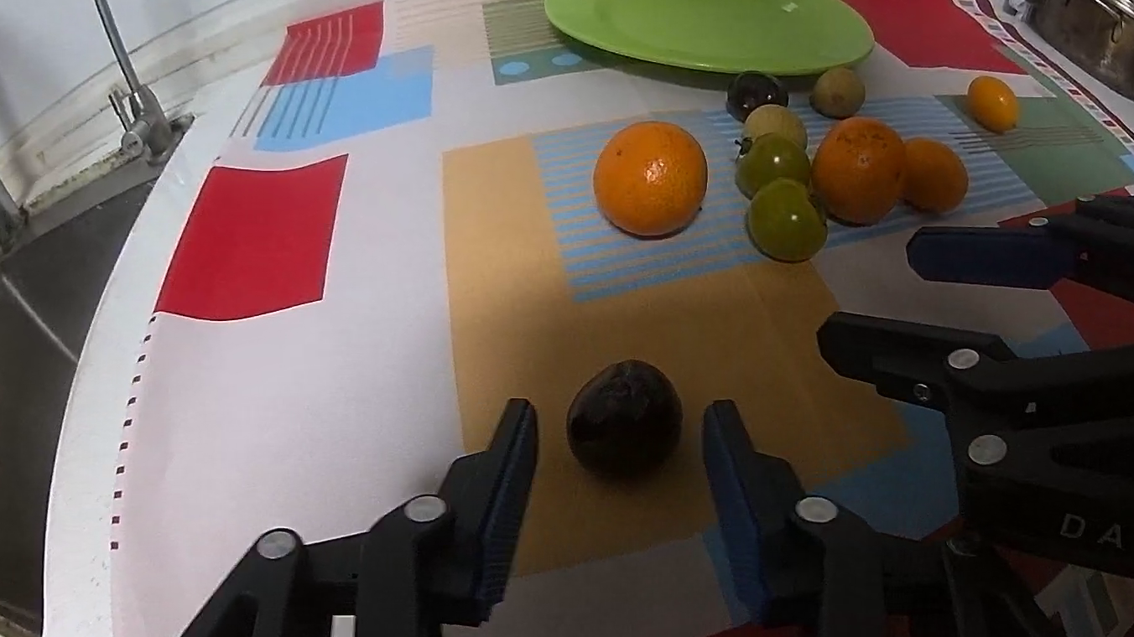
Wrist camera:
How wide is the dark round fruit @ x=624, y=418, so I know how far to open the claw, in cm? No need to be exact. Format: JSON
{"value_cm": 3}

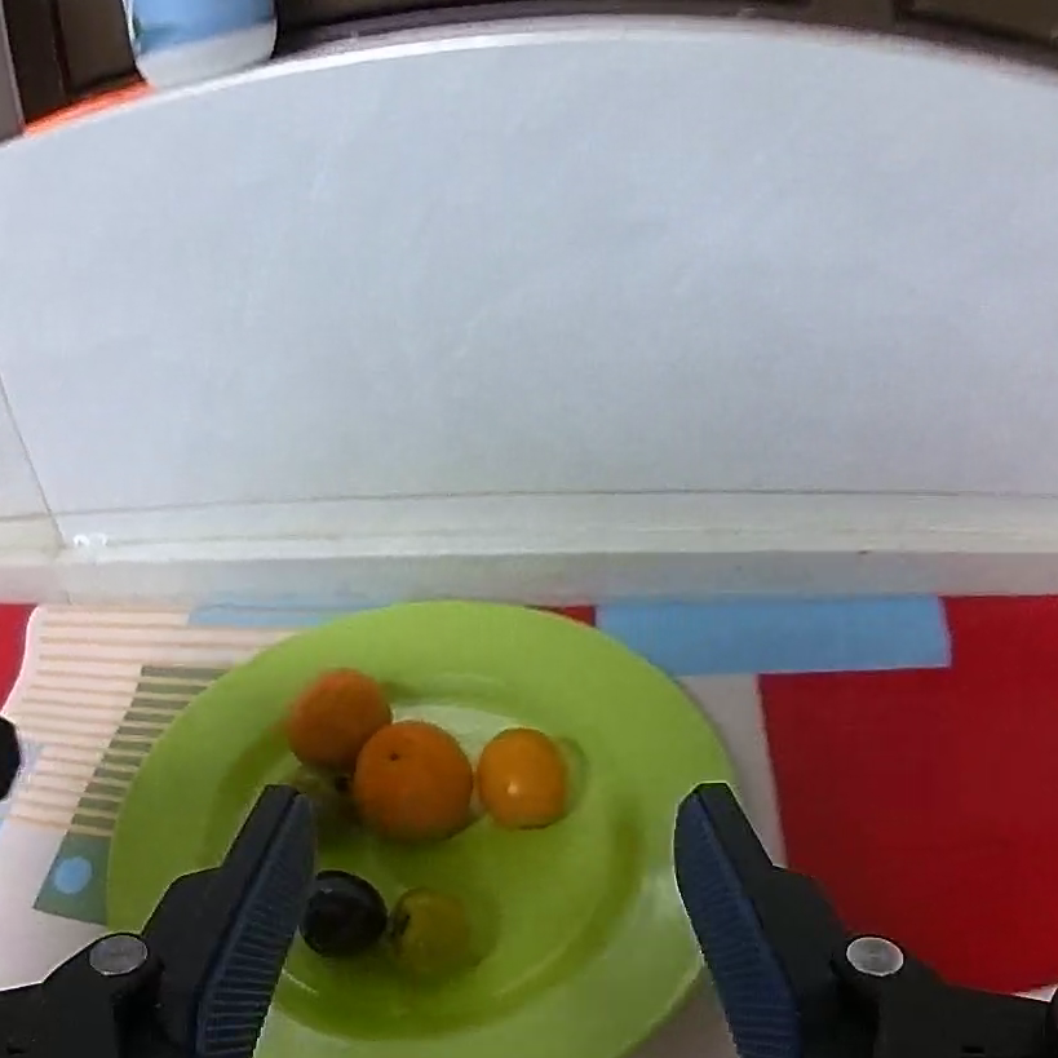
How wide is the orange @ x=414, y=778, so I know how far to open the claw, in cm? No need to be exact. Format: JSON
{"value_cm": 4}

